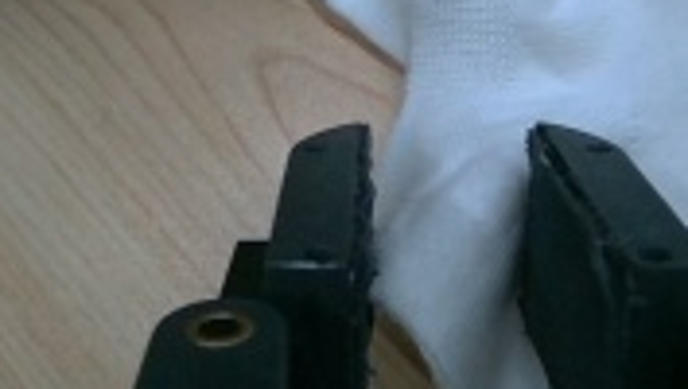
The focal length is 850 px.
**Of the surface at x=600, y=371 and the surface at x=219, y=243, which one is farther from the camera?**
the surface at x=219, y=243

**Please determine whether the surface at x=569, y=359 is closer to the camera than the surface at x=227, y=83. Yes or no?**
yes

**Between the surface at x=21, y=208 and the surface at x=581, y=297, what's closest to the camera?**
the surface at x=581, y=297

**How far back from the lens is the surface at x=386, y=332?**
roughly 11.0 centimetres

